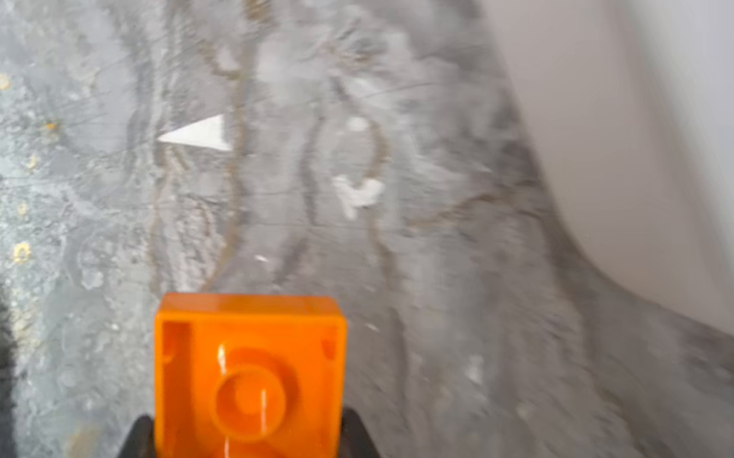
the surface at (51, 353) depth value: 12.8 cm
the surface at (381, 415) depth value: 16.0 cm
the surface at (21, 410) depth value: 12.7 cm
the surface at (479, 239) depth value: 16.3 cm
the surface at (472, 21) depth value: 15.4 cm
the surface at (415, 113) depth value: 15.2 cm
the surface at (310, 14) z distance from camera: 13.9 cm
